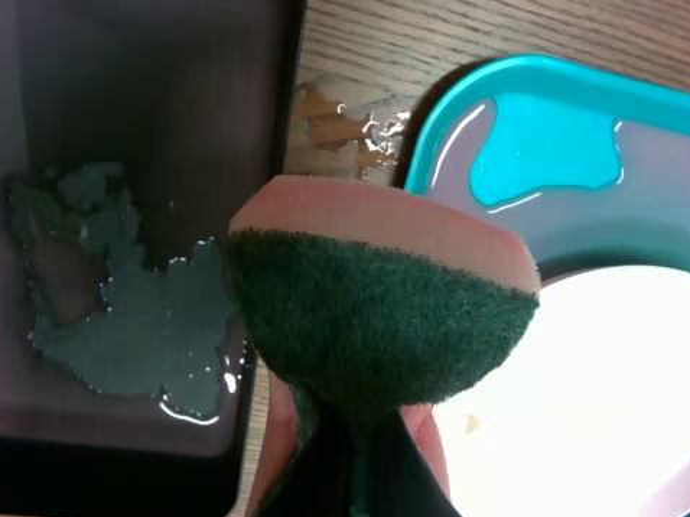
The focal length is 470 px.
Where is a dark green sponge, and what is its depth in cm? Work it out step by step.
Position in the image: (381, 327)
Edges: (234, 287), (488, 371)
Apparent size = sqrt((488 - 234)^2 + (371 - 287)^2) = 268 px
Physical size: about 4.9 cm
Depth = focal length * physical size / apparent size = 470 * 4.9 / 268 = 8.6 cm
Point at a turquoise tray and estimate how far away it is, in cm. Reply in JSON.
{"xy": [578, 171], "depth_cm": 22.7}
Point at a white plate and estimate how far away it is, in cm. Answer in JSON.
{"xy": [604, 431], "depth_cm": 27.3}
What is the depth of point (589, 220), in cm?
23.6
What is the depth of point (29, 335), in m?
0.24
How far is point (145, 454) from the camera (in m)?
0.27
